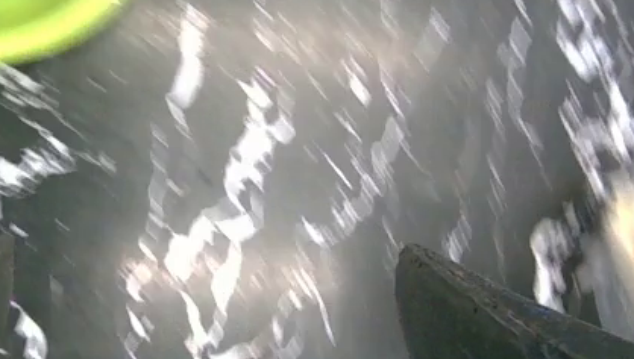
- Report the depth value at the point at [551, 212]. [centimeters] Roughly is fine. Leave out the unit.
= 41
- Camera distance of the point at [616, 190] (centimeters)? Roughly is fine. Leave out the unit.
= 42
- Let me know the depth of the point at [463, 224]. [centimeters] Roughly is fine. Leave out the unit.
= 39
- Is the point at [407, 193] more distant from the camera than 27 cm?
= Yes.
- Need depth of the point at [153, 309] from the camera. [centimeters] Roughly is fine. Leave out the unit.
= 34
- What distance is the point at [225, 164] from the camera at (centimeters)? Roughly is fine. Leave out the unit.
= 34
